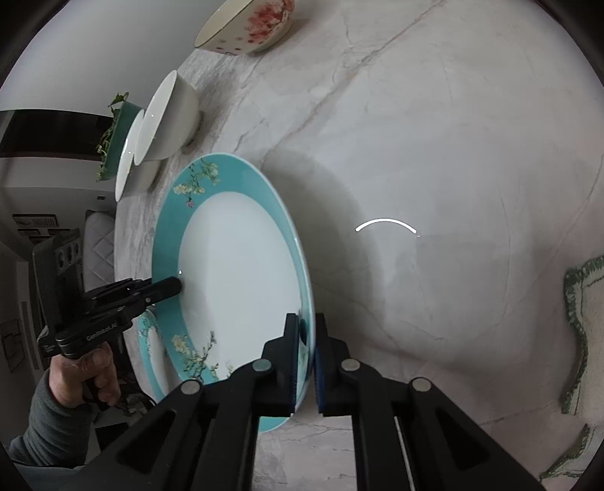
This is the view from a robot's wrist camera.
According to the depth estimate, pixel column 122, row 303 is 15.1 centimetres from the camera.
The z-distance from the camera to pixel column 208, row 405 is 5.9 centimetres.
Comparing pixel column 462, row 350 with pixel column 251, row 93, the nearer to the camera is pixel column 462, row 350.
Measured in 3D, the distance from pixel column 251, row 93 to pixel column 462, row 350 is 24.4 centimetres.
